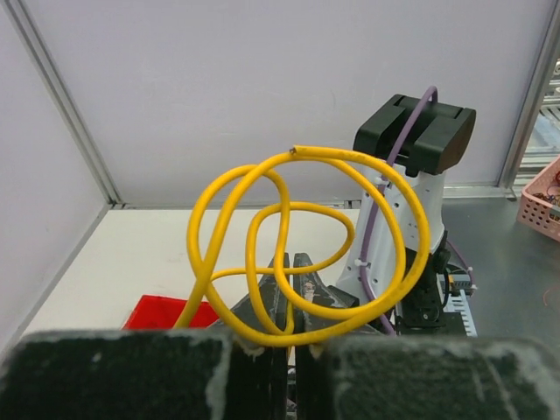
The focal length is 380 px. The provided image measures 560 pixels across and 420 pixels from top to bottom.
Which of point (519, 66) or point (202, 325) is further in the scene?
point (519, 66)

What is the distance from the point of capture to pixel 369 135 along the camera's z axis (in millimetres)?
386

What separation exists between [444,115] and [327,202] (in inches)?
23.55

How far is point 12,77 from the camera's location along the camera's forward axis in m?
0.764

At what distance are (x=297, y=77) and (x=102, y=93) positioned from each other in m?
0.444

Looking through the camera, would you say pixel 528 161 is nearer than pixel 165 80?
No

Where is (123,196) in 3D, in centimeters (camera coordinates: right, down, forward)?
(-43.5, -3.7, 107.1)

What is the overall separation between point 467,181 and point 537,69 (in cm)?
28.8

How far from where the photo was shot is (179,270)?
0.812 metres

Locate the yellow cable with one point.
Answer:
(296,245)

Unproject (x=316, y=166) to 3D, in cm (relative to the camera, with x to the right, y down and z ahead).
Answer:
(9.0, -10.7, 93.5)

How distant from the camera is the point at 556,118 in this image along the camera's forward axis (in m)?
1.089

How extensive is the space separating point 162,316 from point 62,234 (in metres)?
0.387

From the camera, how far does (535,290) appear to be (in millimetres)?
669

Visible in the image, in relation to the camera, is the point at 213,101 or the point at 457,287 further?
the point at 213,101

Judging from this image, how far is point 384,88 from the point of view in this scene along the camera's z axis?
0.786 m

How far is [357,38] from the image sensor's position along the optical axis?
72.9cm

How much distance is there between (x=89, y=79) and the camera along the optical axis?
0.851 m
